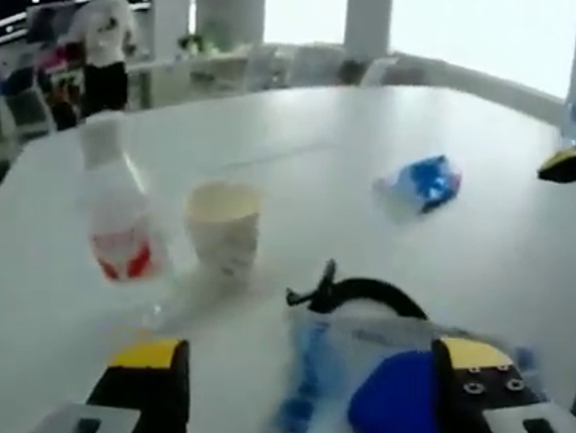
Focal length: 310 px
* **spatial distance the point at (183, 150) to the point at (257, 371) (feet):** 1.6
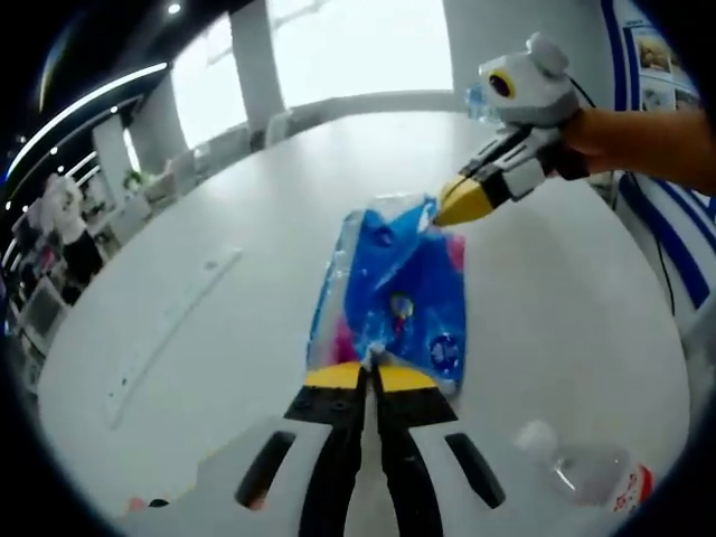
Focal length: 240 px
* **spatial distance the point at (200, 97) to the point at (370, 152) (feet):** 12.2
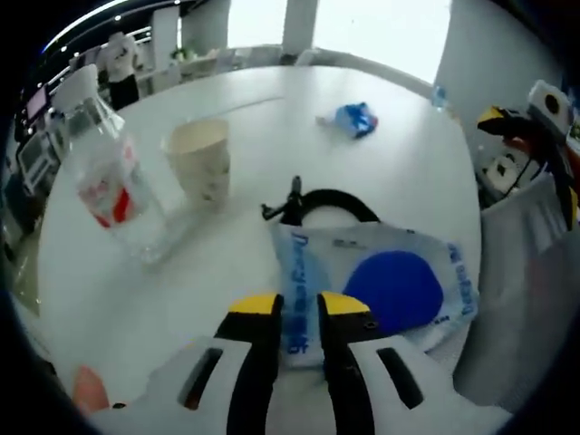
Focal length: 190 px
* **spatial distance the point at (232, 174) to the point at (204, 152) (feet):** 0.3
